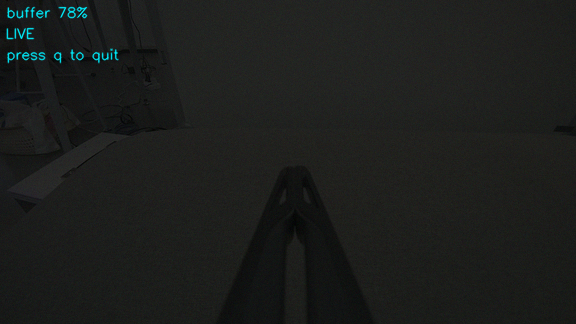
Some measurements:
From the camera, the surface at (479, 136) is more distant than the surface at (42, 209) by seven inches.
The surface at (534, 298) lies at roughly eight inches from the camera.
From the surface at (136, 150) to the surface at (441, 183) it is nineteen inches.
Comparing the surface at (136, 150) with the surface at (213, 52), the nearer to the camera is the surface at (136, 150).
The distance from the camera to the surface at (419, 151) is fifteen inches.
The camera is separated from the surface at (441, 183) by twelve inches.
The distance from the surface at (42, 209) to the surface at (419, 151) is twenty-two inches.
